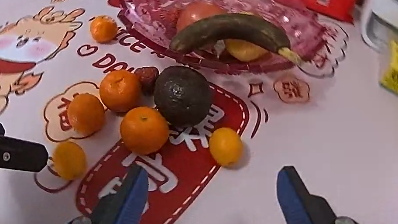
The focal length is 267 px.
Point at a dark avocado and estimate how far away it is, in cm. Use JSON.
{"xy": [181, 94], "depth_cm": 24.5}
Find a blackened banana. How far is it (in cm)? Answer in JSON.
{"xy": [228, 30], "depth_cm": 29.4}
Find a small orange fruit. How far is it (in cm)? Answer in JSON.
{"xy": [225, 146], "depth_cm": 23.9}
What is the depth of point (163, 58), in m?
0.35
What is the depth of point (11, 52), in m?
0.33
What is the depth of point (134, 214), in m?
0.10
